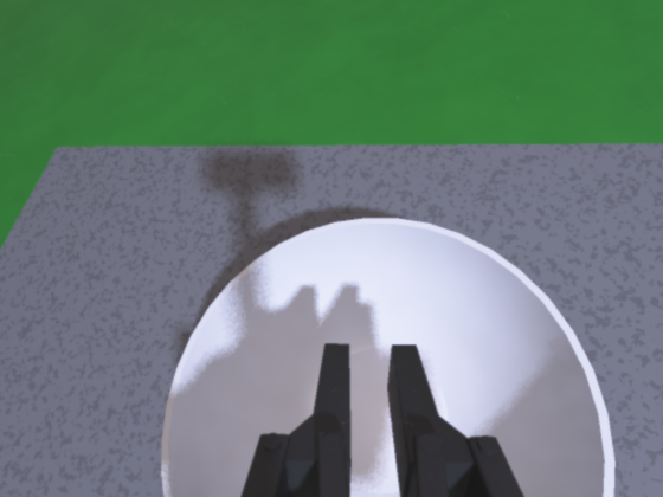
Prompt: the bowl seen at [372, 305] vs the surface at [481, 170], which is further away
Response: The surface at [481, 170], it's more distant.

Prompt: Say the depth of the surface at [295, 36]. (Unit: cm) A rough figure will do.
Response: The depth is 36 cm.

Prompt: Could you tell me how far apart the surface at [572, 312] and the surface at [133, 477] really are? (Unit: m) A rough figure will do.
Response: I'd say 0.26 m.

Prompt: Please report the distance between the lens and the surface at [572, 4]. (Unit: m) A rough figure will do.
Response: About 0.30 m.

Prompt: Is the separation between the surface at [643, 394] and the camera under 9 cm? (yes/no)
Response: No

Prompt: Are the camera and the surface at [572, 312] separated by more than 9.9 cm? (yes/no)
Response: Yes

